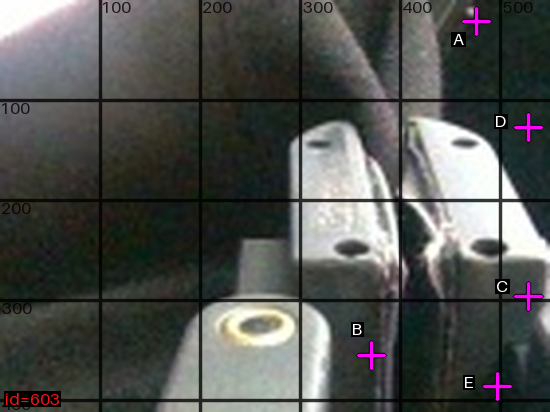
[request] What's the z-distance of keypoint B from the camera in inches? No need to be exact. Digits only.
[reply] 3
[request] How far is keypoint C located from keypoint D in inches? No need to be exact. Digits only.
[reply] 61
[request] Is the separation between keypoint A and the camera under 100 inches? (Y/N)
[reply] Y
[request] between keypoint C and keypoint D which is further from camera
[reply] keypoint D
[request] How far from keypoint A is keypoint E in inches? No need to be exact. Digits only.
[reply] 66
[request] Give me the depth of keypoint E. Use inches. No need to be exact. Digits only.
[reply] 3
